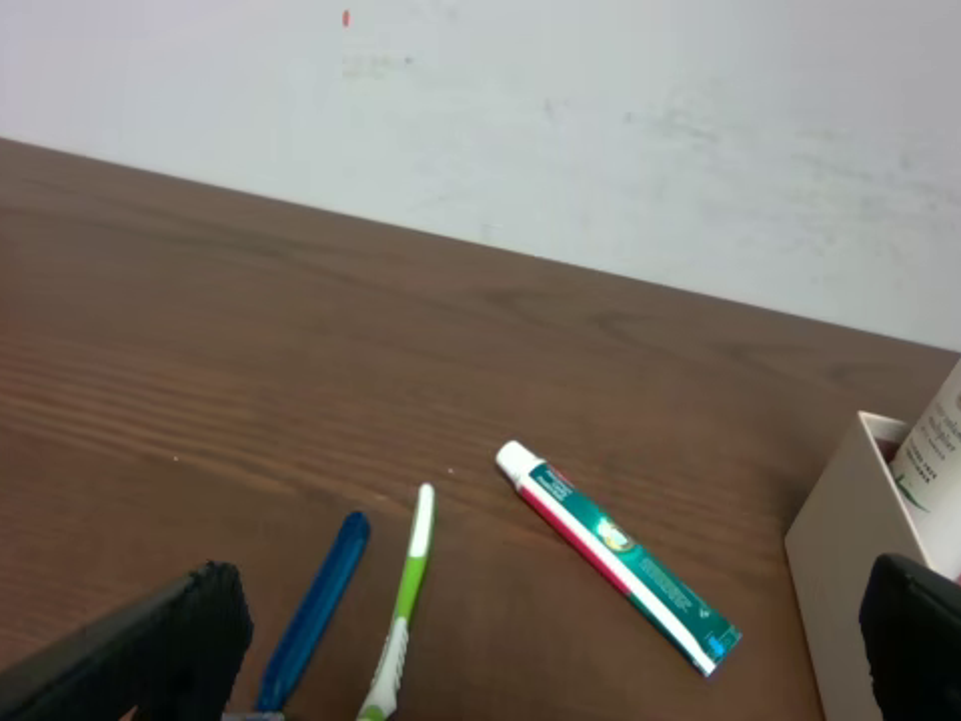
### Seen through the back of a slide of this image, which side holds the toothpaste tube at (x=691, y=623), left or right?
left

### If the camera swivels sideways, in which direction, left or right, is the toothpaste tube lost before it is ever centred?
left

